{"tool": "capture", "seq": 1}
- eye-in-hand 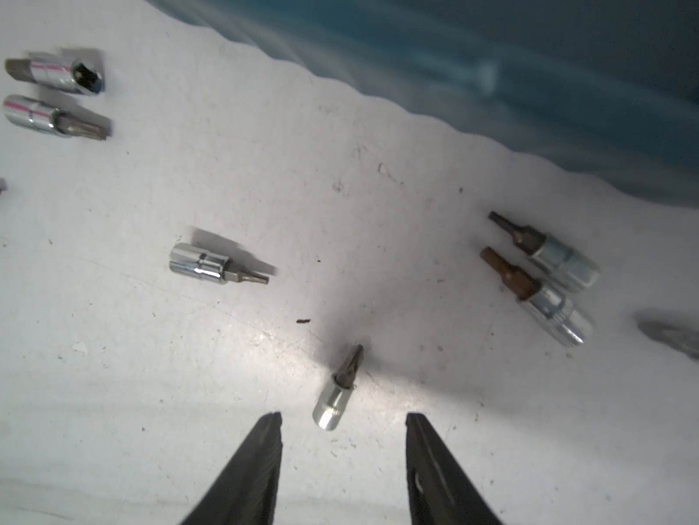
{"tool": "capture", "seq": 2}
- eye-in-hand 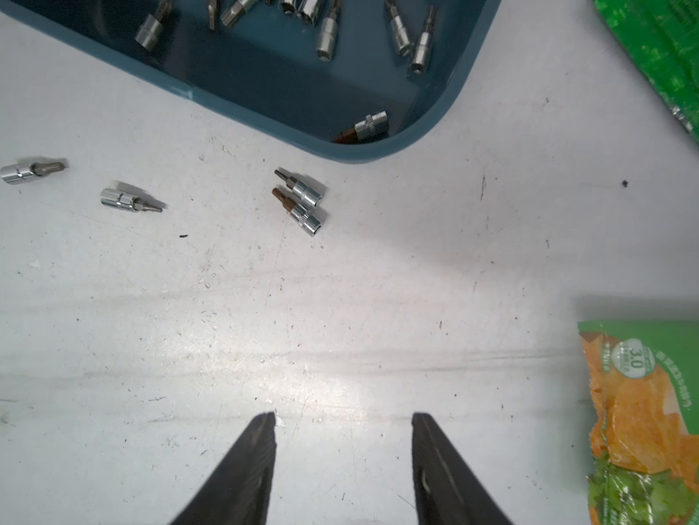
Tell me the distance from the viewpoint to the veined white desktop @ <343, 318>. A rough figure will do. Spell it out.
twenty centimetres
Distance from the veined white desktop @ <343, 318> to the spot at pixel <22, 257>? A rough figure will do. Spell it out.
twenty-three centimetres
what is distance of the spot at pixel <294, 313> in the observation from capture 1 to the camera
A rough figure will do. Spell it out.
twelve centimetres
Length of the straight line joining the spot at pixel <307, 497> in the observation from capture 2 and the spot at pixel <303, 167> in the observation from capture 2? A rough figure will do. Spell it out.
twenty-one centimetres
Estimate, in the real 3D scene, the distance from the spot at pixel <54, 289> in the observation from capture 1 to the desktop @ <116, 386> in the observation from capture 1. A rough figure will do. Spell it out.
five centimetres
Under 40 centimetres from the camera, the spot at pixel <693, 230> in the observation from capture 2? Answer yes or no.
yes
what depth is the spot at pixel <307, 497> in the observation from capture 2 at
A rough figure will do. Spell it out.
twenty-one centimetres
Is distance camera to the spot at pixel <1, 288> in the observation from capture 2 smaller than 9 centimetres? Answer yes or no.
no
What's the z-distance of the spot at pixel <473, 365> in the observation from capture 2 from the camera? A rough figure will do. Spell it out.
twenty centimetres
